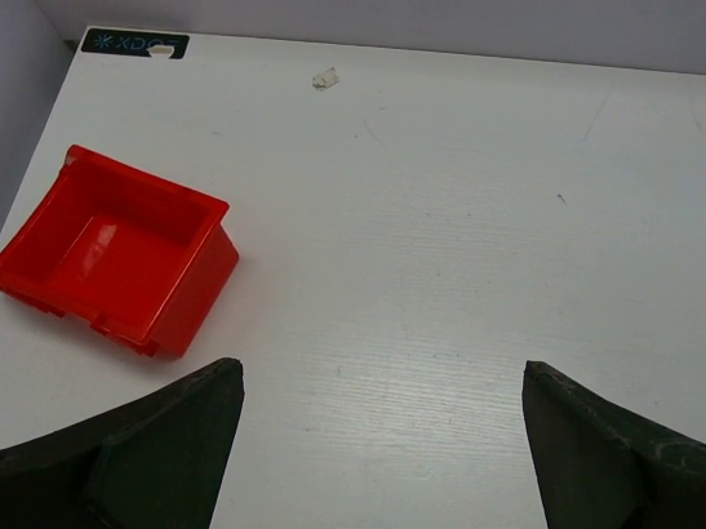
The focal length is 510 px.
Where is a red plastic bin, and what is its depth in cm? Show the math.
Pixel: (118, 252)
Opposite edges: (33, 212), (219, 294)
Size in pixels = sqrt((219 - 33)^2 + (294 - 212)^2) = 203 px
Real size: about 16.6 cm
Distance from the camera = focal length * real size / size in pixels = 510 * 16.6 / 203 = 41.7 cm
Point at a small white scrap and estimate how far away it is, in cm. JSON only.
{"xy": [325, 79], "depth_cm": 52.0}
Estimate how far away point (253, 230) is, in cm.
45.7
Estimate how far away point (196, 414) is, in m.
0.118
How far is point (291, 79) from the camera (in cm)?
52.0
